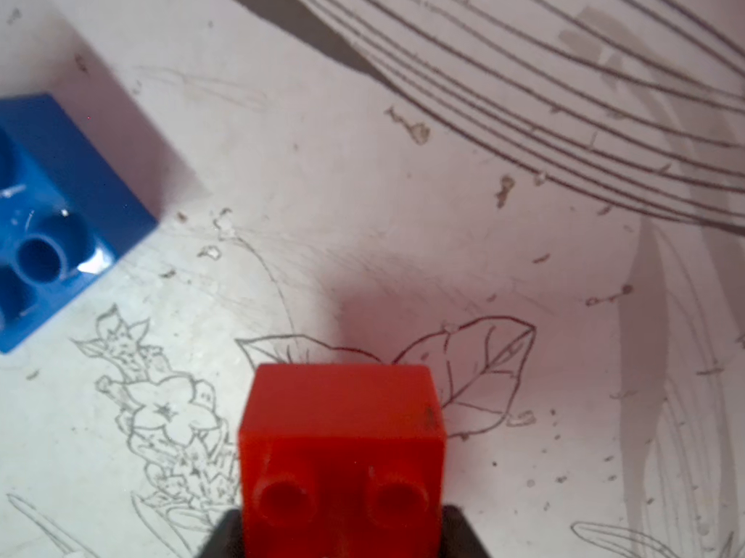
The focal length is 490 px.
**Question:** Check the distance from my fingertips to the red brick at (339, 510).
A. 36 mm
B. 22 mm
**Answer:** B

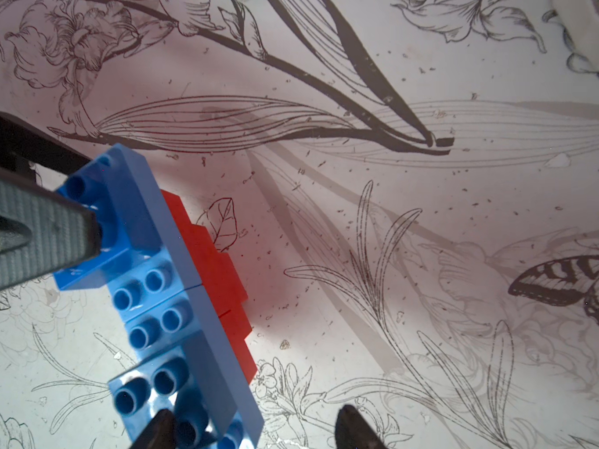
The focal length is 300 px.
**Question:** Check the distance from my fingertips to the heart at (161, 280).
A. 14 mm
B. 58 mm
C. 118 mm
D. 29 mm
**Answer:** B

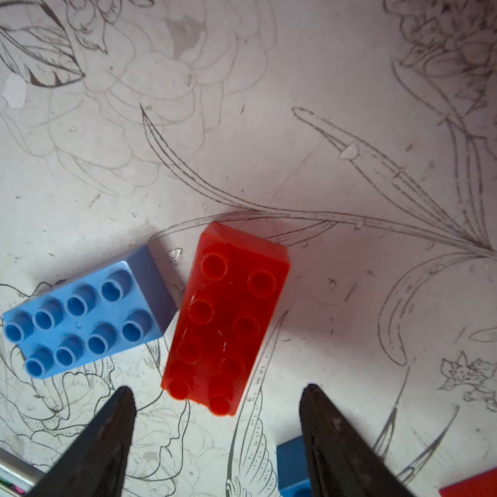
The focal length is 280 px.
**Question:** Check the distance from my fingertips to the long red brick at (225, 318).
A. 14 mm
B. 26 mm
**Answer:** B

